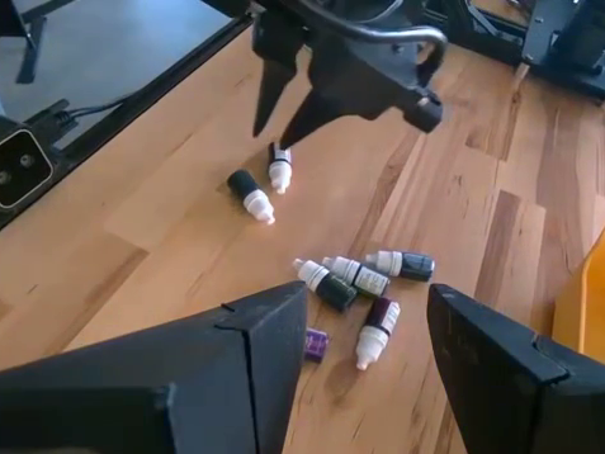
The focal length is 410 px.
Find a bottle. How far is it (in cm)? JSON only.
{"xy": [383, 315], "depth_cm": 26.6}
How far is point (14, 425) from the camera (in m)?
0.04
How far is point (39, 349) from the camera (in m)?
0.24
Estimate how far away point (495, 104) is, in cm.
45.0
